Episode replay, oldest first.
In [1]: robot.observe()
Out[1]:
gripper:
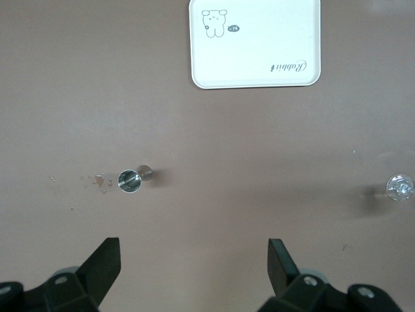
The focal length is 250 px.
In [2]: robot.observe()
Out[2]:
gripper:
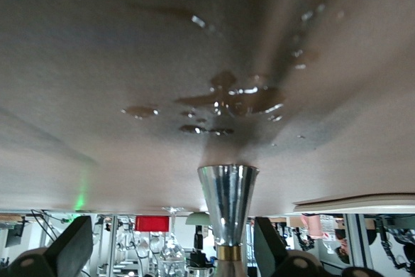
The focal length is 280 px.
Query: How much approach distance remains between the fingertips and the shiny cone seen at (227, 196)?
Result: 0.007 m.
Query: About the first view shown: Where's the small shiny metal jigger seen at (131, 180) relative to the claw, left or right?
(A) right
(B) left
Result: (B)
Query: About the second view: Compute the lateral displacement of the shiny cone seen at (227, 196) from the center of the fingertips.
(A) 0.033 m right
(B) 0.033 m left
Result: (A)
